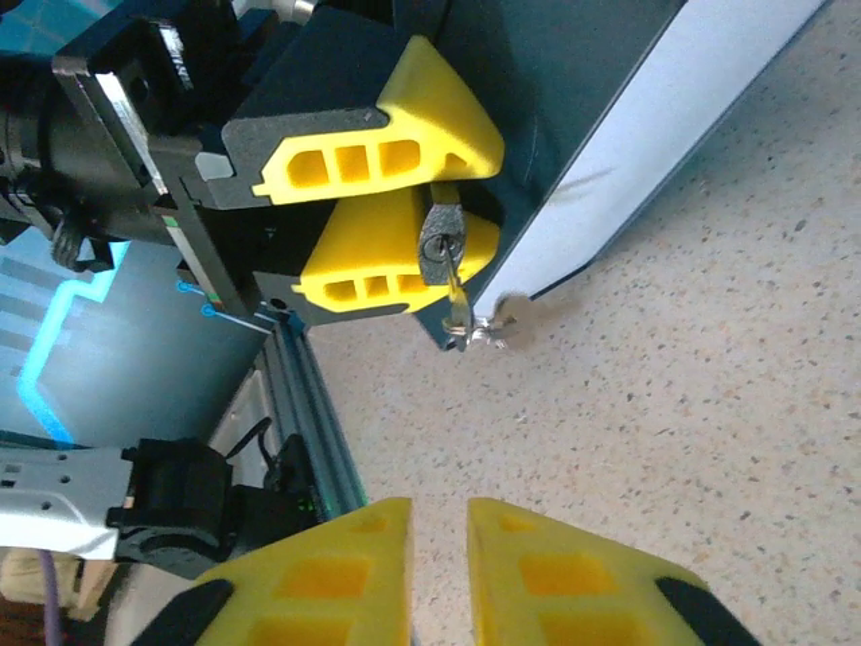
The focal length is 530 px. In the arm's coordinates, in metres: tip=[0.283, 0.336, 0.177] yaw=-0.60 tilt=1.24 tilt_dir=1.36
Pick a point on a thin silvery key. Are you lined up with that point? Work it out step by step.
Thin silvery key: pixel (459, 299)
Going straight down, the gripper lands at: (790, 602)
Gap right in the image ≈ -0.015 m
Gap up in the image ≈ 0.071 m
Image right, in the arm's axes = (cos(yaw), sin(yaw)) = (cos(-0.60), sin(-0.60)) = (0.825, -0.565)
Image up, in the arm's axes = (-sin(yaw), cos(yaw)) = (0.565, 0.825)
Move = gap right × image right + gap up × image up = -0.015 × (0.825, -0.565) + 0.071 × (0.565, 0.825) = (0.028, 0.067) m
Goal = tip + move = (0.283, 0.336) + (0.028, 0.067) = (0.311, 0.403) m
Distance to move = √(0.028² + 0.067²) = 0.073 m
Lined up (within 0.02 m)? 0.073 ≥ 0.02, so no
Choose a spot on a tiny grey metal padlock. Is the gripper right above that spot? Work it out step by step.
Tiny grey metal padlock: pixel (436, 246)
Going straight down, the gripper lands at: (790, 602)
Gap right in the image ≈ -0.007 m
Gap up in the image ≈ 0.075 m
Image right, in the arm's axes = (cos(yaw), sin(yaw)) = (cos(-0.60), sin(-0.60)) = (0.825, -0.565)
Image up, in the arm's axes = (-sin(yaw), cos(yaw)) = (0.565, 0.825)
Move = gap right × image right + gap up × image up = -0.007 × (0.825, -0.565) + 0.075 × (0.565, 0.825) = (0.037, 0.066) m
Goal = tip + move = (0.283, 0.336) + (0.037, 0.066) = (0.320, 0.402) m
Distance to move = √(0.037² + 0.066²) = 0.076 m
Lined up (within 0.02 m)? 0.076 ≥ 0.02, so no
